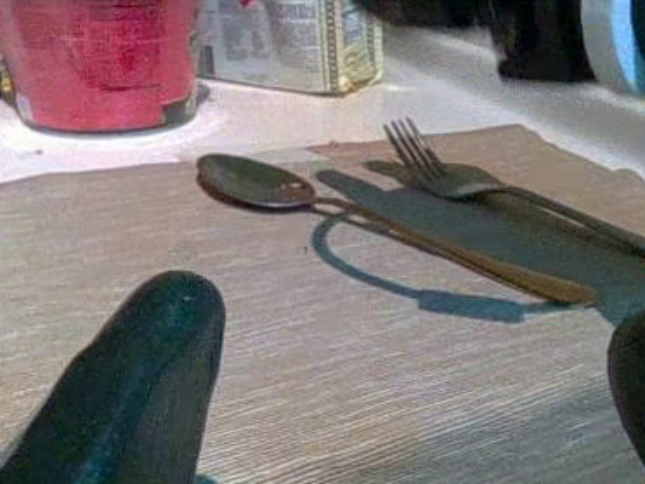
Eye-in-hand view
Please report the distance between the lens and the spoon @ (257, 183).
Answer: 33 centimetres
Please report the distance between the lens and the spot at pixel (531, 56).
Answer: 19 centimetres
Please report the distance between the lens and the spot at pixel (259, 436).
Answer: 18 centimetres
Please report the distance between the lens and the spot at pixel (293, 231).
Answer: 30 centimetres
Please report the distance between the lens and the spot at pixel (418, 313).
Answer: 24 centimetres
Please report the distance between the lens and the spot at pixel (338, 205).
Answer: 32 centimetres
